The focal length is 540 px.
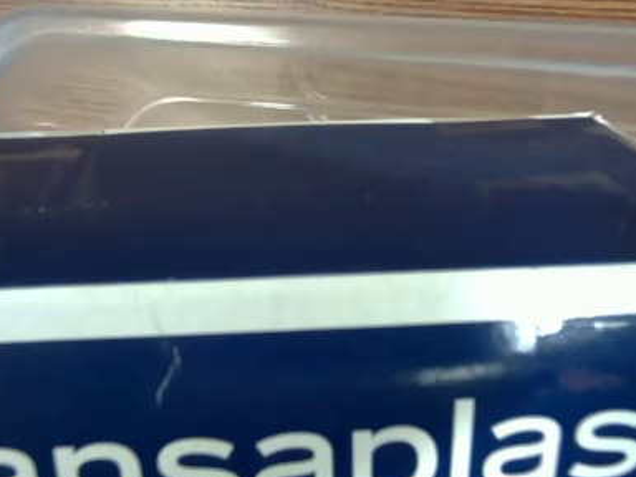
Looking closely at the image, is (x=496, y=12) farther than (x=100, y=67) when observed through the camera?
No

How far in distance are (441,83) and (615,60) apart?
1.86 inches

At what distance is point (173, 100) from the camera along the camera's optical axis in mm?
196

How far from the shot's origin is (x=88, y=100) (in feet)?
0.683

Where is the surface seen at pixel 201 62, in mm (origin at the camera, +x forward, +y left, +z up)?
(192, 41, 62)

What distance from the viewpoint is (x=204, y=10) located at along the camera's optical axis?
192 mm

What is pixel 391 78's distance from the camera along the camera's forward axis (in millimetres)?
169

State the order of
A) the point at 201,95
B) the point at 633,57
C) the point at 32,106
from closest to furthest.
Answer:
the point at 633,57 < the point at 201,95 < the point at 32,106

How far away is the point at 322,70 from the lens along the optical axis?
0.176m

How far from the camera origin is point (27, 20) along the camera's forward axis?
0.219 m

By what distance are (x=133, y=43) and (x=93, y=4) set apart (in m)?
0.026

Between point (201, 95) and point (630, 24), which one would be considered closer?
point (630, 24)

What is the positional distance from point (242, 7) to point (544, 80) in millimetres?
102

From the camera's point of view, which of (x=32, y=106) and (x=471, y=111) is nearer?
(x=471, y=111)

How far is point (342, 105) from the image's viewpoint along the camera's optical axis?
174 mm

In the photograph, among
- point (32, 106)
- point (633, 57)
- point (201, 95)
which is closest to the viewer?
point (633, 57)

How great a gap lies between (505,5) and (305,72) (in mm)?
64

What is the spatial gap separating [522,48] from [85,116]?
15.8 cm

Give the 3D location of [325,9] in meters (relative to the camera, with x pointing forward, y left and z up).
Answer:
(0.177, -0.003, 0.074)

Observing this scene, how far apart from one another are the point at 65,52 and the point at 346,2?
0.114 meters

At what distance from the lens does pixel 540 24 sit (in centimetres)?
15.4

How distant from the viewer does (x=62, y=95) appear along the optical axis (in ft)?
0.697

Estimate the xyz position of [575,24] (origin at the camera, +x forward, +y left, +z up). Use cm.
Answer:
(15.1, -7.2, 6.0)
